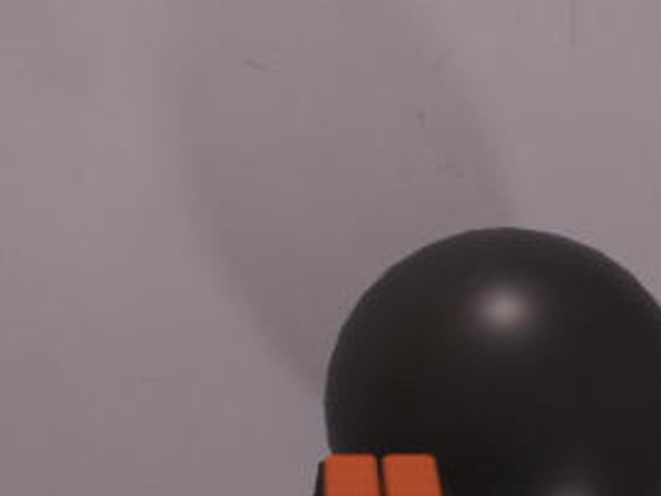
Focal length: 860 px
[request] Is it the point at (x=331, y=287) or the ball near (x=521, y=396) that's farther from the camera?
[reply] Checking the point at (x=331, y=287) against the ball near (x=521, y=396), the farther from the camera turns out to be the point at (x=331, y=287).
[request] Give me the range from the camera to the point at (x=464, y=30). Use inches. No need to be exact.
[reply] In camera coordinates, the point at (x=464, y=30) has a depth of 8in.
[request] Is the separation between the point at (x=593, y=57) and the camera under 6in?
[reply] No.
